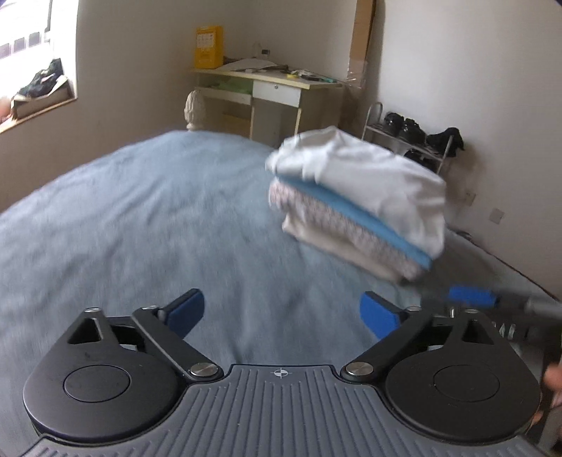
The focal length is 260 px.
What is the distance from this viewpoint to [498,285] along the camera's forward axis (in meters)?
0.446

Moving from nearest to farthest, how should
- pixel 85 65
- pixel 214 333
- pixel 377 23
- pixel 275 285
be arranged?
pixel 214 333, pixel 275 285, pixel 85 65, pixel 377 23

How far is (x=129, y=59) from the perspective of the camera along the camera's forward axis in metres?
0.980

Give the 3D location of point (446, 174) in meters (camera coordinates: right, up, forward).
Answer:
(0.877, 0.288, 1.173)

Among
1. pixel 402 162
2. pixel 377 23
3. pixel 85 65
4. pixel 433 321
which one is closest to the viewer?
pixel 433 321

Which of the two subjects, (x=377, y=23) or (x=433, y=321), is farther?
(x=377, y=23)

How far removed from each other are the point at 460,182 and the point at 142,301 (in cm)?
150.0

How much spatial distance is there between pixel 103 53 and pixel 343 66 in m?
1.325

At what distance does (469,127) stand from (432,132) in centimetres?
22.3

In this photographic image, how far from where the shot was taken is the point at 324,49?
4.269 feet

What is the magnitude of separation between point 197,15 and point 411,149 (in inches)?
56.39

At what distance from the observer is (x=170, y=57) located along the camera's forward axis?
3.766 feet

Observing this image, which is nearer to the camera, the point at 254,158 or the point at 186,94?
the point at 254,158

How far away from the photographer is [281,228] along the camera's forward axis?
1.678ft

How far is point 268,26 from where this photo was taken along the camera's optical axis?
140.5 cm

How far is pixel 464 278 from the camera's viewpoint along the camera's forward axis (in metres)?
0.455

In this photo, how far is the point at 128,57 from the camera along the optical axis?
0.974 m

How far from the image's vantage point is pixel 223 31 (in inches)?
50.47

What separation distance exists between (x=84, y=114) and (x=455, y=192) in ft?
6.633

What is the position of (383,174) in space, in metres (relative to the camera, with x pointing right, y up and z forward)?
(0.164, 0.087, 0.392)

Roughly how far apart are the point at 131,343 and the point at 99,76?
1442 millimetres

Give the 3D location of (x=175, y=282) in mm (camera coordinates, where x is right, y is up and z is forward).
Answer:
(-164, -83, 379)

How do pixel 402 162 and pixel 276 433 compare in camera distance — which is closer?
pixel 276 433
